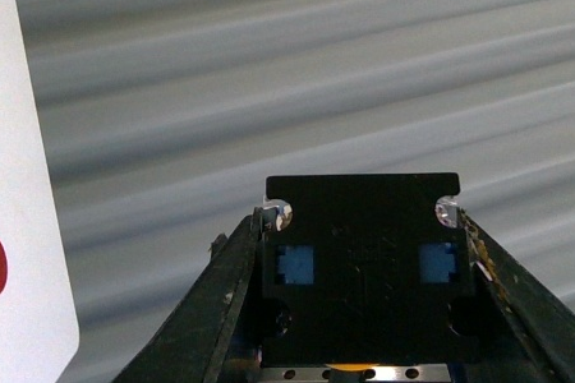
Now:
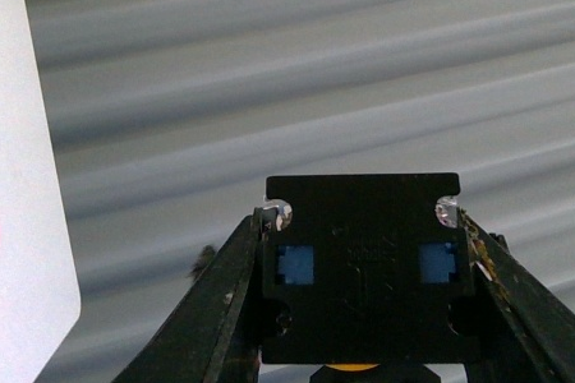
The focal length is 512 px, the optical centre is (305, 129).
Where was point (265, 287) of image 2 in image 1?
on the gripper
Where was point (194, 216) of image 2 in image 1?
[191, 245]
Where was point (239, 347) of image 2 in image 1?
on the gripper
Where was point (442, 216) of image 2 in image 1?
on the gripper
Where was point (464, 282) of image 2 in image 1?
on the gripper
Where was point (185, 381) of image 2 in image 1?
on the gripper
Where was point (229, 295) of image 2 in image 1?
on the gripper
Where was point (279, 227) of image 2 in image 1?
on the gripper
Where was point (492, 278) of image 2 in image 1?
on the gripper
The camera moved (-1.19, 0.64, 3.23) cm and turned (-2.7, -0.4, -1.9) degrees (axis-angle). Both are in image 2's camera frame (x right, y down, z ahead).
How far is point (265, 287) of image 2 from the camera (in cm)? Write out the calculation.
In image 1: it moves with the camera, so can't triangulate
Depth ≈ 8.1 cm
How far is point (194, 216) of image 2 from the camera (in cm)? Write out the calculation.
In image 1: (191, 245)
Lens distortion: small
Corrected for the turn = (191, 245) rotated by (2.7, 0.4, 1.9) degrees = (192, 216)
Parallax in x = 192 − 194 = -2 px, too small to triangulate
Depth ≈ 89.6 cm
